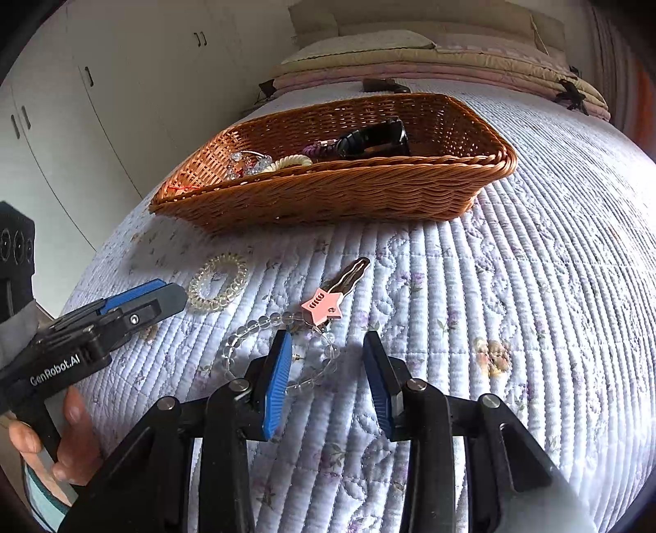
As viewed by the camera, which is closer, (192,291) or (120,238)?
(192,291)

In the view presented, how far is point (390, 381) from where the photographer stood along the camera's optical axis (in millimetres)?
82

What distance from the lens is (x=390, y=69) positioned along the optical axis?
77.0cm

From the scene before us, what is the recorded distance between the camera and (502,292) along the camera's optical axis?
0.123 m

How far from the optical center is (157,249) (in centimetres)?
24.2

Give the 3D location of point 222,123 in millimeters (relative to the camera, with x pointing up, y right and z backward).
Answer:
(993, -689, -1354)

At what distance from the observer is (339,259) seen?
16.8cm

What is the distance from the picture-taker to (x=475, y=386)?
0.096 meters

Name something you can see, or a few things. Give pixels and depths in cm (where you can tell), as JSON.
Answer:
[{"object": "wicker basket", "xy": [328, 193]}, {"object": "clear bead bracelet", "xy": [263, 323]}, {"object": "pink star hair clip", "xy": [322, 306], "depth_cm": 13.8}, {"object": "clear coil bracelet", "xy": [217, 283]}]

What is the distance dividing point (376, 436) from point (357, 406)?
0.018 meters

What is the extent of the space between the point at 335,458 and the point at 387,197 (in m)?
0.152

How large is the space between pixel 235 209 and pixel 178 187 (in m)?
0.093

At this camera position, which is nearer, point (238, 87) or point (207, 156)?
point (207, 156)

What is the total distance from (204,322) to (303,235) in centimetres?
9.8

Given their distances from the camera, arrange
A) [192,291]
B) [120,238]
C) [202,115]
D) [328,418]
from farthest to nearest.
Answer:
1. [202,115]
2. [120,238]
3. [192,291]
4. [328,418]

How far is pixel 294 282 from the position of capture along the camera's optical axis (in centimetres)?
16.5

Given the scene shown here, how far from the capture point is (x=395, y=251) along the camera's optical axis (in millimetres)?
161

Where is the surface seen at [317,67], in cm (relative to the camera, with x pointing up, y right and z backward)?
(91.1, -4.1, -84.2)
